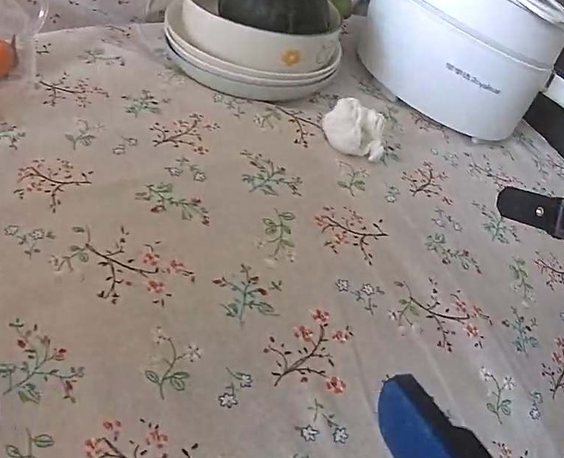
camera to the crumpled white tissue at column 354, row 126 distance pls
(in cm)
37.0cm.
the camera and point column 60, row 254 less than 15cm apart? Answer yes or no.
No.
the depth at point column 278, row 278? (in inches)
11.2in.
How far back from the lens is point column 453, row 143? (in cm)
45.6cm.
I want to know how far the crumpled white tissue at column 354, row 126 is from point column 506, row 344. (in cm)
20.8cm.
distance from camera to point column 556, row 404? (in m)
0.277m.
